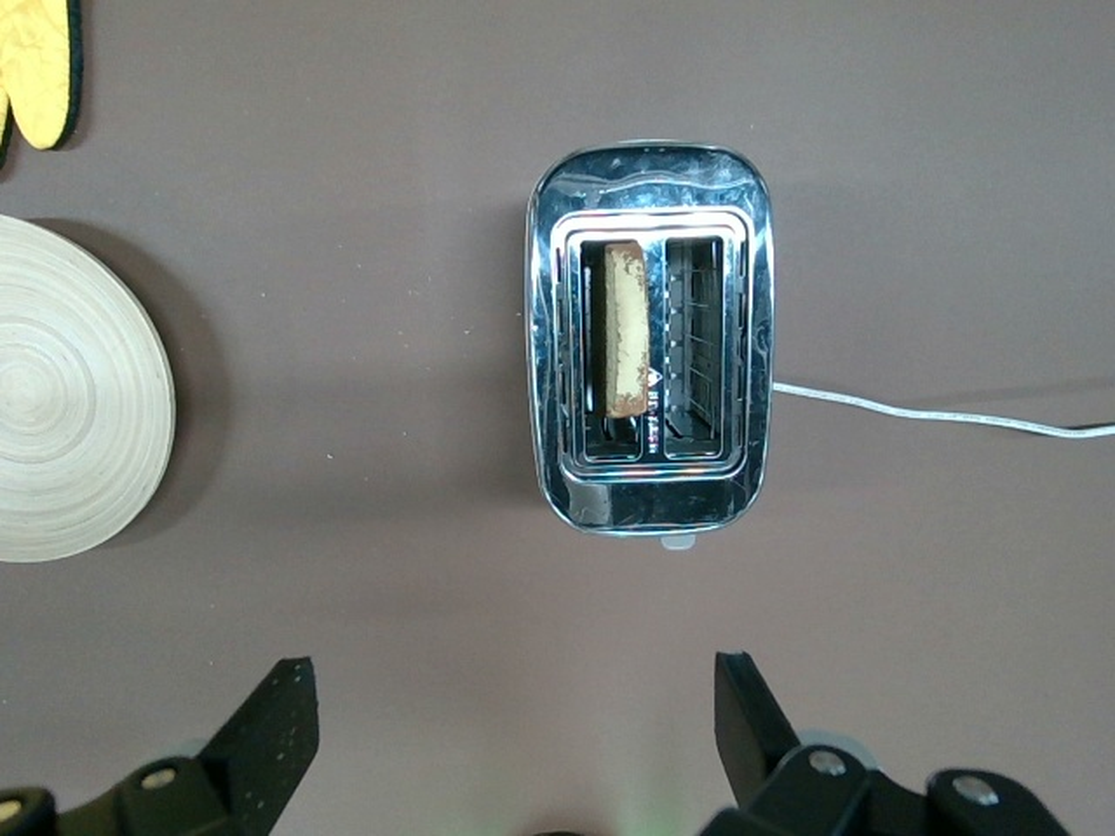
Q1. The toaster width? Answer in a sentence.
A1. It measures about 6.1 inches.

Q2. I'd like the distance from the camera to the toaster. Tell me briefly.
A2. 16.0 inches, roughly.

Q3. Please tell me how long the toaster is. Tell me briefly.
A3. Roughly 9.7 inches at its longest.

